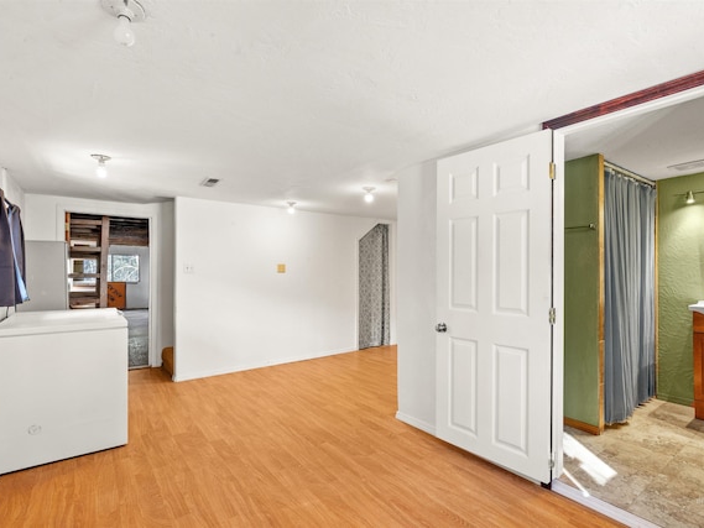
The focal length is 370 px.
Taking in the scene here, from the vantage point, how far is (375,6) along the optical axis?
1.29 m

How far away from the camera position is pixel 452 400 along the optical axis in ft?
8.97

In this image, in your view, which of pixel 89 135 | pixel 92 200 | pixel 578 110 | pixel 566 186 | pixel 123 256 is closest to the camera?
pixel 578 110

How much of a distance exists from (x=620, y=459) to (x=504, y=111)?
2541mm

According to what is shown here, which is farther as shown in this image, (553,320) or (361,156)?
(361,156)

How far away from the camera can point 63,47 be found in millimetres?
1567

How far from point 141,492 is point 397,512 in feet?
5.20

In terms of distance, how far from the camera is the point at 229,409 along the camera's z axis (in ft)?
12.2

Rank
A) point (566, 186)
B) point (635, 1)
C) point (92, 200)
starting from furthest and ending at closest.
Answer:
point (92, 200) → point (566, 186) → point (635, 1)

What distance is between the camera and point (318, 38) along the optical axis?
1477 mm

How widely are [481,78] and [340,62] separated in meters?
0.69

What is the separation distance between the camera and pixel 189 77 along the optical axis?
5.91ft

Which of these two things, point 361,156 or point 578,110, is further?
point 361,156

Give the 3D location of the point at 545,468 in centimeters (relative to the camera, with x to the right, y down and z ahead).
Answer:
(117, 123, 219)

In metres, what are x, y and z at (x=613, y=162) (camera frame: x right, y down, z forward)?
(2.28, -0.89, 3.17)

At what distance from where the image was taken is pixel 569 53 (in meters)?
1.55

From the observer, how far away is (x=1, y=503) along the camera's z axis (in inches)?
88.1

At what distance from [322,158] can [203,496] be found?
255 cm

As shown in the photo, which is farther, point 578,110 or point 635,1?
point 578,110

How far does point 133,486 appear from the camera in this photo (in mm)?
2394

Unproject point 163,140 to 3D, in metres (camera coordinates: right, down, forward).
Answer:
(-1.36, -0.90, 2.70)

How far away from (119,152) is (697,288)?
210 inches

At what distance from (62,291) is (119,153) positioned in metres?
2.55
